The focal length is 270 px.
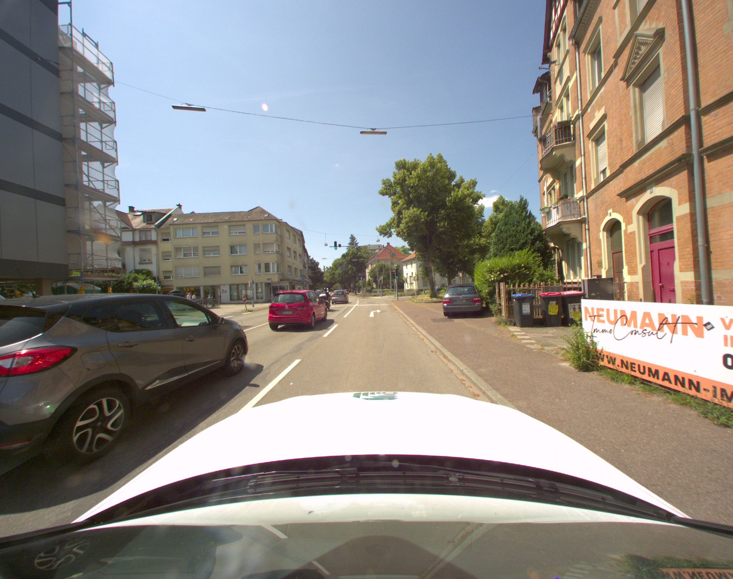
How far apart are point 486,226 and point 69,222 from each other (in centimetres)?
3613

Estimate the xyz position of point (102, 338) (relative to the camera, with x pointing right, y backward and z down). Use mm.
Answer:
(-2726, -2774, 505)

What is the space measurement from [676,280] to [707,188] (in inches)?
78.7

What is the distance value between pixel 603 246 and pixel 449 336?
723 centimetres

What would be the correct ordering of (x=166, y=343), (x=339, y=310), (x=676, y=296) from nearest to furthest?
(x=166, y=343), (x=676, y=296), (x=339, y=310)

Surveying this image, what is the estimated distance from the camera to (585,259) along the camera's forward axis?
1155cm

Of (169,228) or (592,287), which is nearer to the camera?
(592,287)

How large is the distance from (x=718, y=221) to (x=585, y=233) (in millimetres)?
6101

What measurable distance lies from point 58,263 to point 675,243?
68.1 ft

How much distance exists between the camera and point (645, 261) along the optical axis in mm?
7811

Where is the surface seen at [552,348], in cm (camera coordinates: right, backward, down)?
(381, -578, 125)

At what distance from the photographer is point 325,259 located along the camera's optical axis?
66.0 meters

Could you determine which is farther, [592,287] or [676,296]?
[592,287]

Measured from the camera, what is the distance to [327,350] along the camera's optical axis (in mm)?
7147

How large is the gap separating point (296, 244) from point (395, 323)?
4282 cm

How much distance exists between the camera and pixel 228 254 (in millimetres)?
40366

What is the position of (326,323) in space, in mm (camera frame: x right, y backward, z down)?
(-2093, -12722, 1637)

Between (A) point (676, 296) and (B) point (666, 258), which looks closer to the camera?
(A) point (676, 296)

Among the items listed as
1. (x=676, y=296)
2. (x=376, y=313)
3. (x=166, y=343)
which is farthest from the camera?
(x=376, y=313)

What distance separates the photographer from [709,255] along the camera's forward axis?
19.0 ft

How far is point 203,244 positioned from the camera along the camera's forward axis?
1584 inches

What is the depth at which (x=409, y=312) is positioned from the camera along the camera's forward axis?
52.0ft

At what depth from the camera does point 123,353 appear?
2892mm
